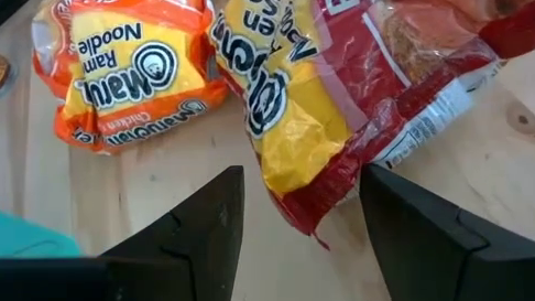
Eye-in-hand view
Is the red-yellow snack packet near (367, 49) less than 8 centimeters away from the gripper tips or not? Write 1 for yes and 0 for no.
1
